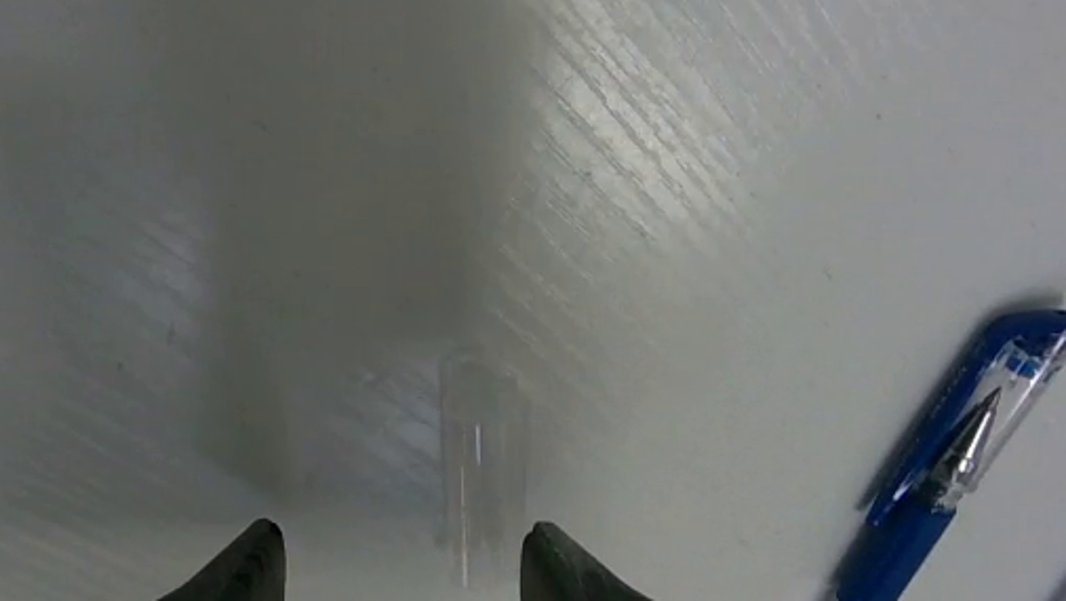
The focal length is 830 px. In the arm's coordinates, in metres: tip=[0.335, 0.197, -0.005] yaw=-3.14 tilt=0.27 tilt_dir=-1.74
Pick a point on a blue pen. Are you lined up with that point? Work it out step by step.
Blue pen: pixel (1018, 353)
Going straight down, the gripper lands at: (399, 506)
Gap right in the picture ≈ 0.106 m
Gap up in the picture ≈ 0.032 m
Picture right, in the arm's axes = (cos(yaw), sin(yaw)) = (cos(-3.14), sin(-3.14)) = (-1.000, -0.002)
Picture up, in the arm's axes = (-sin(yaw), cos(yaw)) = (0.002, -1.000)
Move = gap right × picture right + gap up × picture up = 0.106 × (-1.000, -0.002) + 0.032 × (0.002, -1.000) = (-0.106, -0.032) m
New position = tip + move = (0.335, 0.197) + (-0.106, -0.032) = (0.229, 0.165) m
Distance to move = √((-0.106)² + (-0.032)²) = 0.111 m
Lined up (within 0.02 m)? 0.111 ≥ 0.02, so no
